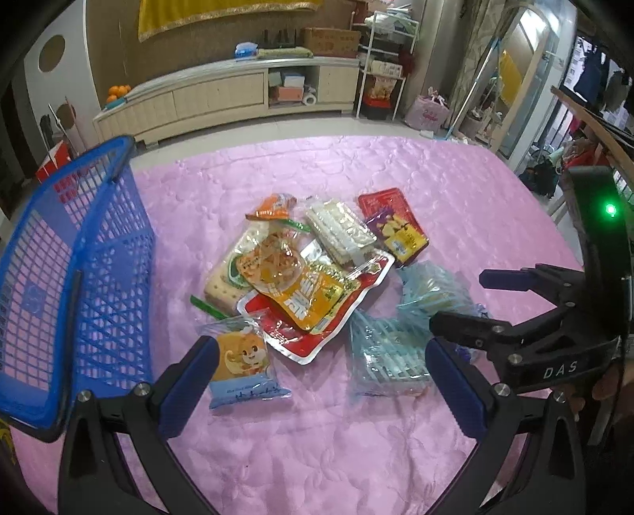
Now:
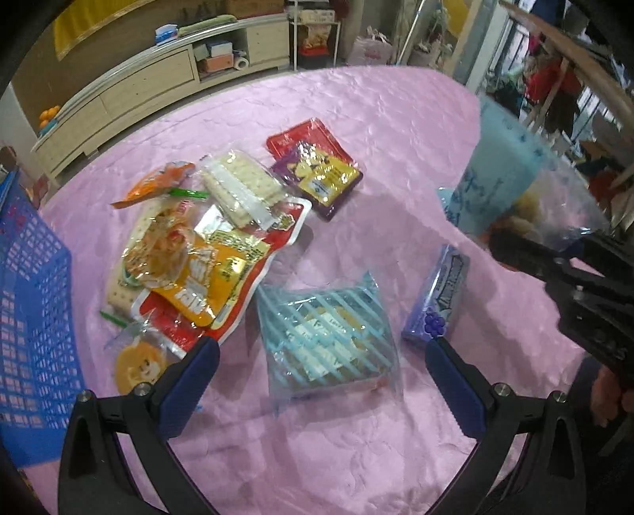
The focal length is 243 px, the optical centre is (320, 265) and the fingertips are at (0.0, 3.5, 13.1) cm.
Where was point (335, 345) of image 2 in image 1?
[407, 355]
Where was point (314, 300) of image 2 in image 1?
[397, 324]
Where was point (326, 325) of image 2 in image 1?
[402, 341]
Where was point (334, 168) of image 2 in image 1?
[410, 235]
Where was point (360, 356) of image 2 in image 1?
[420, 364]
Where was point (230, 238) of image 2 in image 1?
[331, 269]
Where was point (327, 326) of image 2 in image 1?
[403, 342]
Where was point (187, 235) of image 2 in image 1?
[298, 258]
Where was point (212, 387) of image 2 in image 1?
[297, 378]
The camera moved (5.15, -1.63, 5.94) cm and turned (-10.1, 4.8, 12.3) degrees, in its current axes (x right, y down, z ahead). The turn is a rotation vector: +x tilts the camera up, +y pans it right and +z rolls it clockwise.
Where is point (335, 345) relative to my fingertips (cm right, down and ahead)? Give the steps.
Same point in image 1: (407, 355)
Lens distortion: too large to triangulate
Depth ≈ 11.4 cm
Right of the camera = (x - centre x) × depth / focal length = (335 - 320) × 11.4 / 243 = 0.7 cm
Down from the camera = (y - centre y) × depth / focal length = (345 - 265) × 11.4 / 243 = 3.8 cm
Offset = (right, down, depth) - fingertips = (0.7, 3.8, 11.4) - (0.0, 3.5, 13.1) = (0.7, 0.3, -1.7) cm
Between the fingers? yes
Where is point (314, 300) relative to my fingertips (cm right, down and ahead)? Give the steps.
Same point in image 1: (397, 324)
Lens distortion: too large to triangulate
Depth ≈ 12.3 cm
Right of the camera = (x - centre x) × depth / focal length = (314 - 320) × 12.3 / 243 = -0.3 cm
Down from the camera = (y - centre y) × depth / focal length = (300 - 265) × 12.3 / 243 = 1.8 cm
Offset = (right, down, depth) - fingertips = (-0.3, 1.8, 12.3) - (0.0, 3.5, 13.1) = (-0.3, -1.7, -0.8) cm
Between the fingers? no
